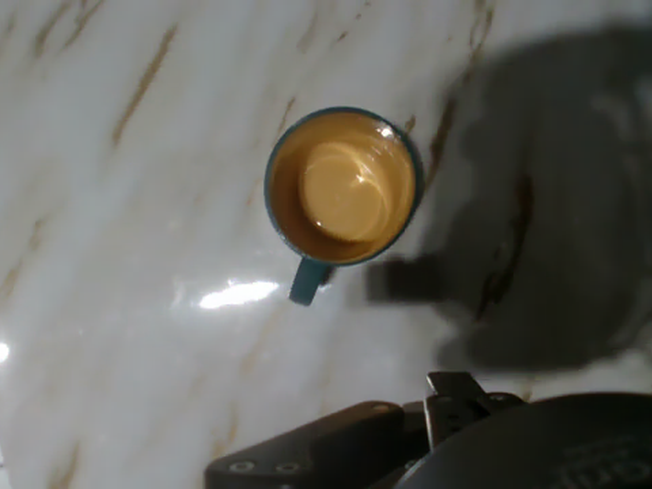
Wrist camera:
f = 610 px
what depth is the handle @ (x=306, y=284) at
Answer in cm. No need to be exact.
34 cm
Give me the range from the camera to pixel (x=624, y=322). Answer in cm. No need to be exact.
43 cm
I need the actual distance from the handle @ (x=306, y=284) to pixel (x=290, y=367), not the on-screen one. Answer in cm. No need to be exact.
11 cm
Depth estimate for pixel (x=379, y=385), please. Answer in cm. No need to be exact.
42 cm
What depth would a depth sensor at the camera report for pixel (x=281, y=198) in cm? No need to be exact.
35 cm
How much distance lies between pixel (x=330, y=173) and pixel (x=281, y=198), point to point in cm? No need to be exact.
7 cm
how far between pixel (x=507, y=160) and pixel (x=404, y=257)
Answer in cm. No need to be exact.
10 cm
